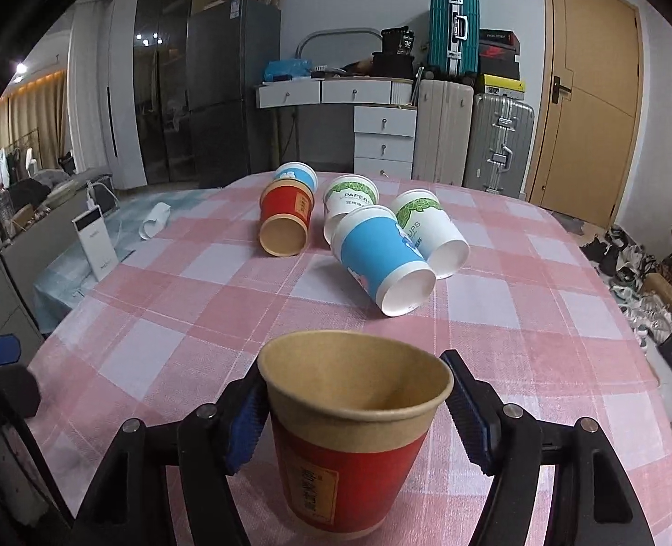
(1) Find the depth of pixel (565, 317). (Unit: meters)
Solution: The camera sees pixel (565, 317) at a depth of 0.218 meters.
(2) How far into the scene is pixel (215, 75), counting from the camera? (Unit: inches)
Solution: Seen from the camera, pixel (215, 75) lies at a depth of 55.4 inches.
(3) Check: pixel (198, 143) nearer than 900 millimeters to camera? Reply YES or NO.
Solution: NO
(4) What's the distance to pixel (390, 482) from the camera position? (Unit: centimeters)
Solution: The depth of pixel (390, 482) is 7.6 centimeters.
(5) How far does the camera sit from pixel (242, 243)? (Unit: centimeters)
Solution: Looking through the camera, pixel (242, 243) is about 35.1 centimeters away.
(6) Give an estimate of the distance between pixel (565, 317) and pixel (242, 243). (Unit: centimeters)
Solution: Straight-line distance, pixel (565, 317) to pixel (242, 243): 39.1 centimeters.
